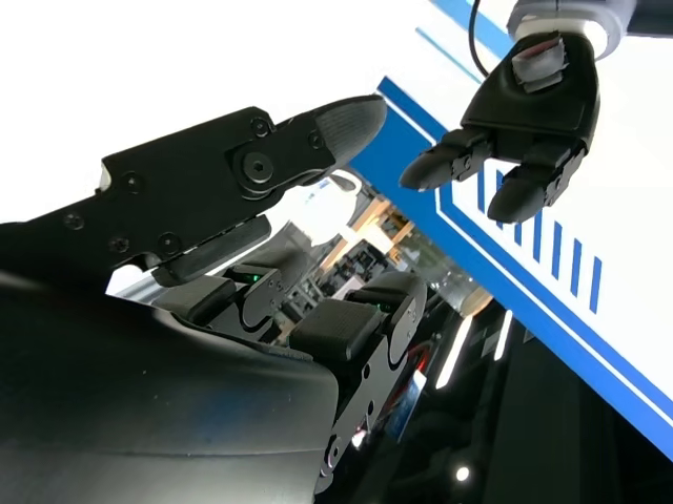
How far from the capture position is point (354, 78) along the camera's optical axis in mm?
548

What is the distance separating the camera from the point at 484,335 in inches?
185.80

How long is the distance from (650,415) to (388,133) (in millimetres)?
1047

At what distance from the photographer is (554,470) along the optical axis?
2.772m

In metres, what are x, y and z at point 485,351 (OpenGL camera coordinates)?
(1.572, -1.043, -4.456)

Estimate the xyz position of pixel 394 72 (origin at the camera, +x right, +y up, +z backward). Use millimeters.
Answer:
(148, 485, -1101)

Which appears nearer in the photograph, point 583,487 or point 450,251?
point 450,251

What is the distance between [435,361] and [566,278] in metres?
4.151

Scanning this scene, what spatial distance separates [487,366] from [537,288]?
3.399 m

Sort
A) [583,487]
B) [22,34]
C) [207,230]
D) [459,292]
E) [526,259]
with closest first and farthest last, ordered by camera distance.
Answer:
1. [207,230]
2. [22,34]
3. [526,259]
4. [459,292]
5. [583,487]

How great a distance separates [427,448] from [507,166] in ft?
11.758

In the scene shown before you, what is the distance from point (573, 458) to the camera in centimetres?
274.1

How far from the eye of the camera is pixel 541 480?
2789mm

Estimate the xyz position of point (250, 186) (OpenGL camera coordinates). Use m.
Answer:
(-0.019, 0.015, -0.089)

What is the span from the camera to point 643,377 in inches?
42.52

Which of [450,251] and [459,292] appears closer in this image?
[450,251]

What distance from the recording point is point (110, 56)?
0.746 ft

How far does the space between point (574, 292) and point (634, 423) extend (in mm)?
412

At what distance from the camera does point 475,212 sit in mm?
1123

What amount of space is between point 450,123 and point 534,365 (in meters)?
3.287

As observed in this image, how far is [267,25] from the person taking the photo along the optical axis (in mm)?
327

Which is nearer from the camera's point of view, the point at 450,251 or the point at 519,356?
the point at 450,251

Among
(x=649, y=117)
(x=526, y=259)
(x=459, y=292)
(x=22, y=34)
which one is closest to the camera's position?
(x=22, y=34)
